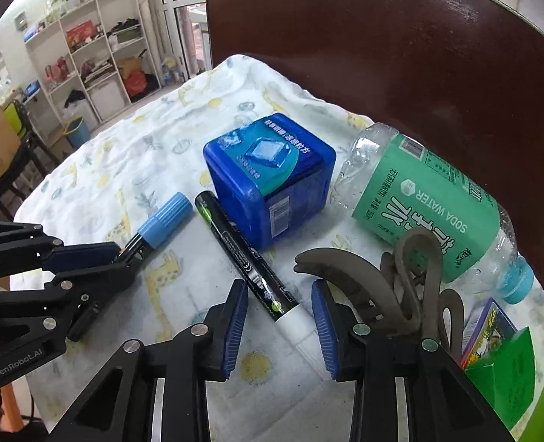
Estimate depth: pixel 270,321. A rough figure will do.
Somewhere near 12cm.

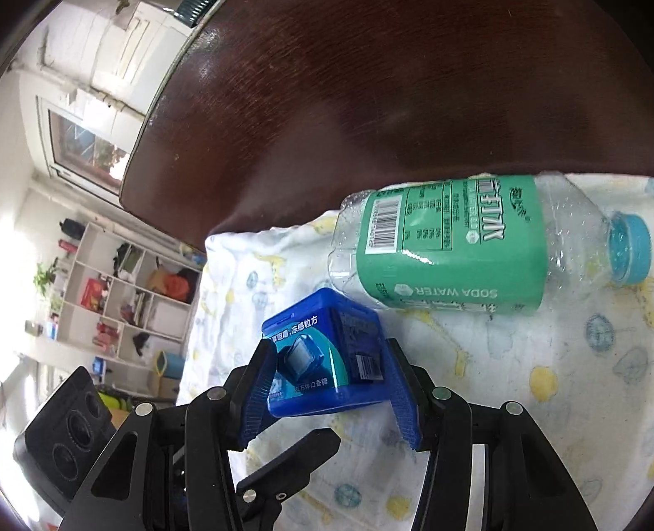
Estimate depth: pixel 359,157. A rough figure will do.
Somewhere near 13cm.

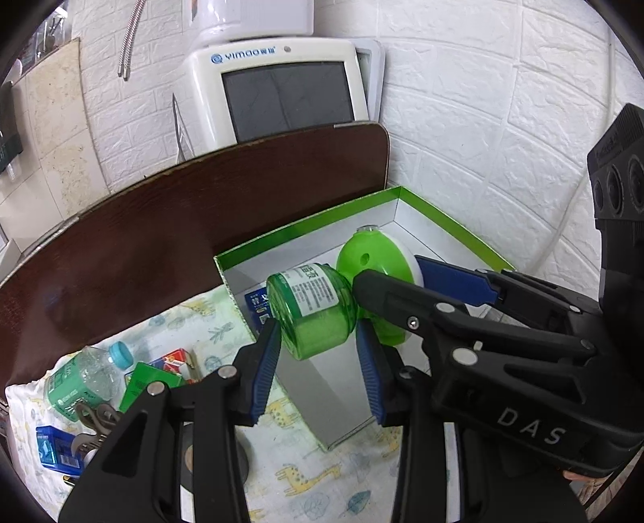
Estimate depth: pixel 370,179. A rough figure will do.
Somewhere near 31cm.

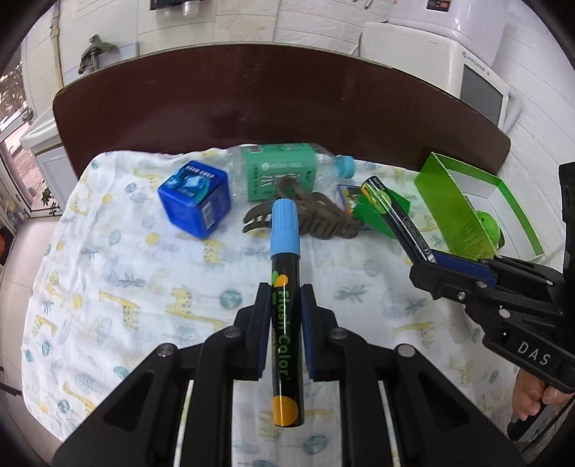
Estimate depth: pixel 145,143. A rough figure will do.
Somewhere near 24cm.

